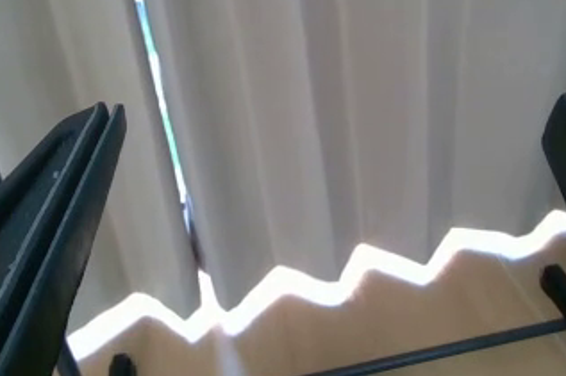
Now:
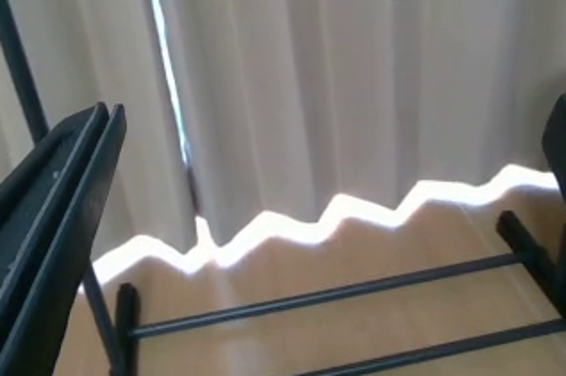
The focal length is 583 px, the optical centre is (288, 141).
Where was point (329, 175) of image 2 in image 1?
[350, 222]
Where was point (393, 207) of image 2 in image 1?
[423, 261]
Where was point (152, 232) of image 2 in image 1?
[149, 290]
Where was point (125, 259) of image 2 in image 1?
[118, 323]
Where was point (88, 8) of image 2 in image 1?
[71, 41]
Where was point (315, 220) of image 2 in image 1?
[335, 277]
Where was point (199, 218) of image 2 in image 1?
[201, 273]
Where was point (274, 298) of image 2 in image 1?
[288, 371]
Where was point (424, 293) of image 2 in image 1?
[462, 367]
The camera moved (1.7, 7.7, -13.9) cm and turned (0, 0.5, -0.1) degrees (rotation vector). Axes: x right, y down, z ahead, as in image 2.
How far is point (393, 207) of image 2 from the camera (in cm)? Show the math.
Same point in image 1: (423, 261)
Lens distortion: small
Without the rotation = (423, 261) rotated by (0, -0.5, 0.1) degrees = (417, 261)
Shift in y = 261 - 207 = 54 px
Pixels from centre = 261 - 141 = 120 px
Depth = (focal length * move down - pixels from centre * move ahead) / shift = (583 * 7.7 - 120 * (-13.9)) / 54 = (4489.1 - (-1668)) / 54 = 6157.1 / 54 = 114.0 cm
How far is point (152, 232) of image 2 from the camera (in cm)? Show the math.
Same point in image 1: (149, 290)
Lens distortion: small
Without the rotation = (149, 290) rotated by (0, -0.5, 0.1) degrees = (143, 290)
Shift in y = 290 - 232 = 58 px
Pixels from centre = 290 - 141 = 149 px
Depth = (focal length * move down - pixels from centre * move ahead) / shift = (583 * 7.7 - 149 * (-13.9)) / 58 = (4489.1 - (-2071.1)) / 58 = 6560.2 / 58 = 113.1 cm
